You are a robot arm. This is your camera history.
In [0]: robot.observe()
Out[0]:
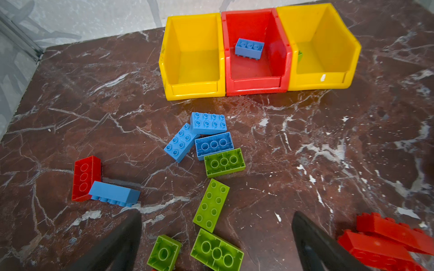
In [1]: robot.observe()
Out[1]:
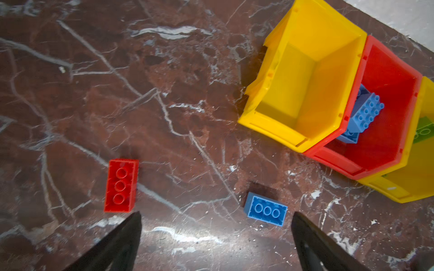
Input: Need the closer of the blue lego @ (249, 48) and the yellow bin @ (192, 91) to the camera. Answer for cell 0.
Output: the yellow bin
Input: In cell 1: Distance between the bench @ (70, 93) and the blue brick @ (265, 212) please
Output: I get 0.331 m.
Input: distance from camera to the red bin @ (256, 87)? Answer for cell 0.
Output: About 0.300 m from the camera.
